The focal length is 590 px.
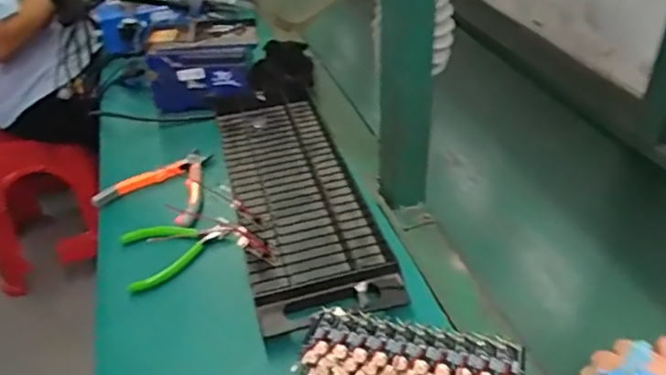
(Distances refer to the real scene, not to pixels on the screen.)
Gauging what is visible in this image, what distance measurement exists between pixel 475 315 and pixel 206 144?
0.432m

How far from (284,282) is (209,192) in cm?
17.9

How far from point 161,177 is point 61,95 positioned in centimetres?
72.7

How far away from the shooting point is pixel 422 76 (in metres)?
0.562

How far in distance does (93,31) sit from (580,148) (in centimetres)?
84.8

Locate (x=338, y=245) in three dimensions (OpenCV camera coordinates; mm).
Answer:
(5, 60, 607)

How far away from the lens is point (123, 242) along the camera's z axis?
2.143ft

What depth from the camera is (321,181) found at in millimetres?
689

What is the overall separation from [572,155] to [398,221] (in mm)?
268

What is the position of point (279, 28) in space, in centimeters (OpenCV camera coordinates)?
(-8.2, -24.4, 90.5)

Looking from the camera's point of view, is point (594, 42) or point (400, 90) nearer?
point (400, 90)

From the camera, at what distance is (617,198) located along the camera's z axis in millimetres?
733

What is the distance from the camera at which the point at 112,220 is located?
70.4 cm

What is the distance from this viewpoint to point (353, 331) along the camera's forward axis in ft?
1.559

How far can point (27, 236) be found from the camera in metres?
1.708

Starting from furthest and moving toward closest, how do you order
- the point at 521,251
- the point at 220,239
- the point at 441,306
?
the point at 521,251 > the point at 220,239 > the point at 441,306

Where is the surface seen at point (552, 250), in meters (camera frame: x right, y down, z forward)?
(0.289, 0.083, 0.776)

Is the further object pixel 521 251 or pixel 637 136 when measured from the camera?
pixel 521 251

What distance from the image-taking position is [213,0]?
0.818 metres

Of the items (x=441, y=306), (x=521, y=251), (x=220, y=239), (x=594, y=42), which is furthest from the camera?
(x=594, y=42)

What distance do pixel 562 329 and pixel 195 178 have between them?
0.506 m

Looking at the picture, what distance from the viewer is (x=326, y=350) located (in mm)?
460

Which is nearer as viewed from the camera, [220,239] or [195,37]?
[220,239]
